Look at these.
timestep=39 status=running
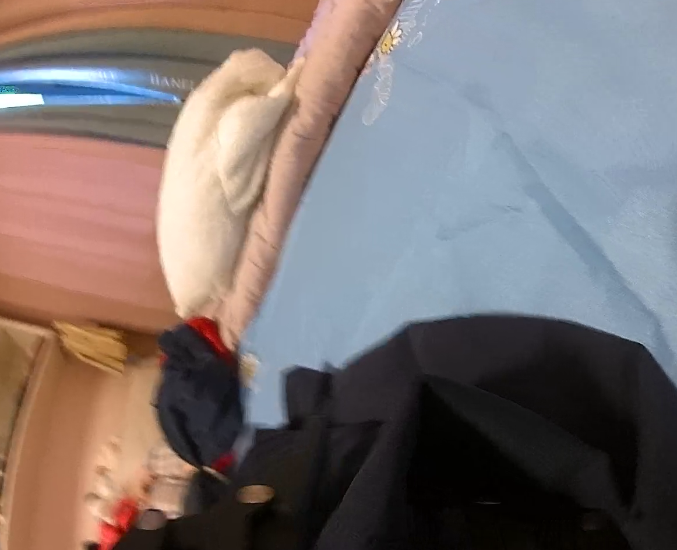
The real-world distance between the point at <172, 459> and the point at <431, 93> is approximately 48.8 in.
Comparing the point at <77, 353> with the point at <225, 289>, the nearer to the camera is the point at <225, 289>.
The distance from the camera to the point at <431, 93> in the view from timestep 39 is 7.1 in.
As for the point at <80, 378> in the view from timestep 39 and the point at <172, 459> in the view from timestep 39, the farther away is the point at <80, 378> in the view from timestep 39.
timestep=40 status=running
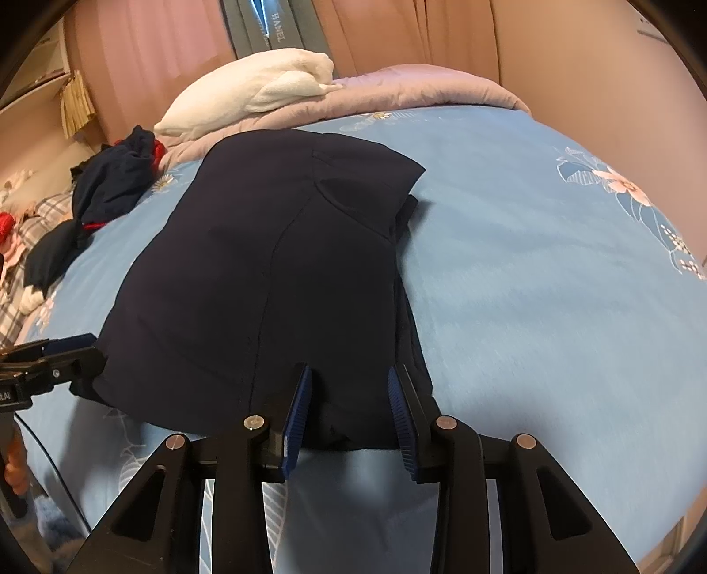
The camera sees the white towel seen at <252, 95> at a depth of 18.3 in.
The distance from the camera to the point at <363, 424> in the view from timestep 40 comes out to 3.9 in.
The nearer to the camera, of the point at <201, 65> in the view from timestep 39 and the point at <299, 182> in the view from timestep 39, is the point at <299, 182> in the view from timestep 39.
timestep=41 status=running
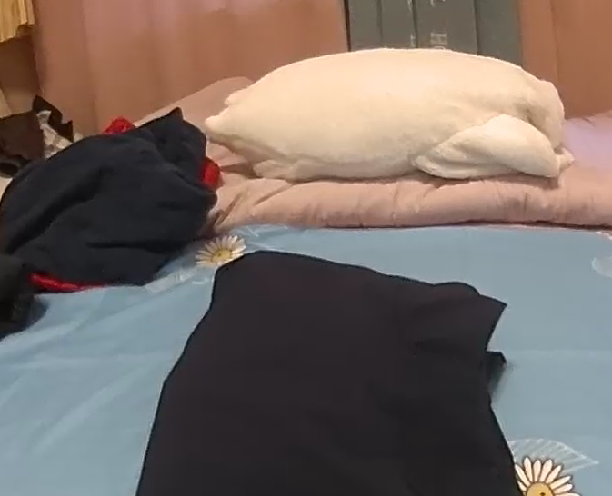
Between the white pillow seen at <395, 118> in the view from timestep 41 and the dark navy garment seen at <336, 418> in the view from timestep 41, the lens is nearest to the dark navy garment.
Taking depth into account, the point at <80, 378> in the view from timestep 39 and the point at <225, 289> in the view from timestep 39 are 54.1 in apart.
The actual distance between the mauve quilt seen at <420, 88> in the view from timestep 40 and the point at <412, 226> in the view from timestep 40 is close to 19.0 in.
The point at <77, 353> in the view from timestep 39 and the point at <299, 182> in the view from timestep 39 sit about 62.0 in from each other.
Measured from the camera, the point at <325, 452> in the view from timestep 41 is 13.8 in away.
